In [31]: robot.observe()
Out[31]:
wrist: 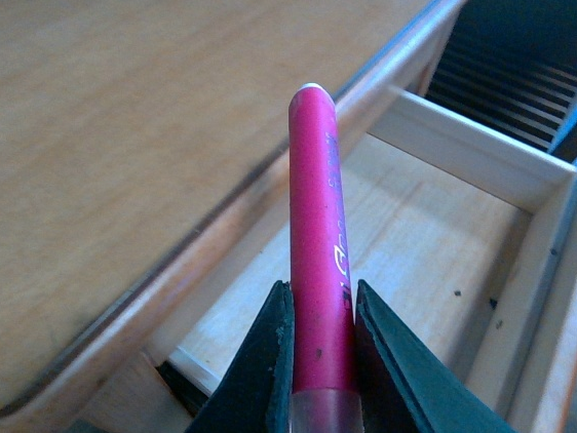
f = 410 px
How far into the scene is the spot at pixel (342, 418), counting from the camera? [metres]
Roughly 0.080 metres from the viewpoint.
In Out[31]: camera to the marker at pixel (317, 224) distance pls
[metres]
About 0.107 metres from the camera.
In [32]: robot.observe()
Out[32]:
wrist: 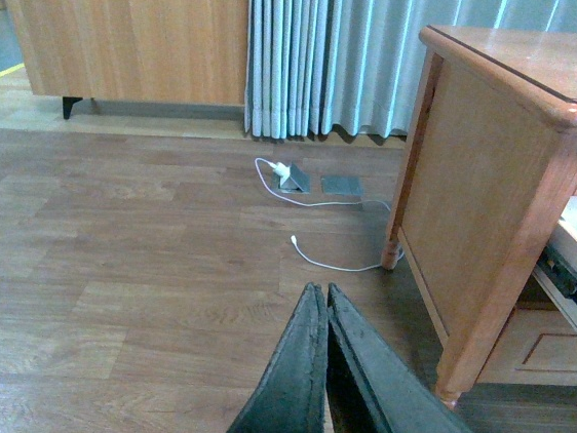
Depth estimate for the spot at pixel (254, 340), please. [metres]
0.787 metres from the camera.
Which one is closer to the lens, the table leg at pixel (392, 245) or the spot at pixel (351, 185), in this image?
I'd say the table leg at pixel (392, 245).
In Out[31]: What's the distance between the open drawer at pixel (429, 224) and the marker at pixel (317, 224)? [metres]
Approximately 0.347 metres.
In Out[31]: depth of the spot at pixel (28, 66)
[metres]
Around 0.216 metres.
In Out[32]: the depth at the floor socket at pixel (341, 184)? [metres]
Roughly 1.341 metres from the viewpoint.
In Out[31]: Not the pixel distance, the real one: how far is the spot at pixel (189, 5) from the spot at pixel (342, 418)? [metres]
Estimated: 0.263 metres.
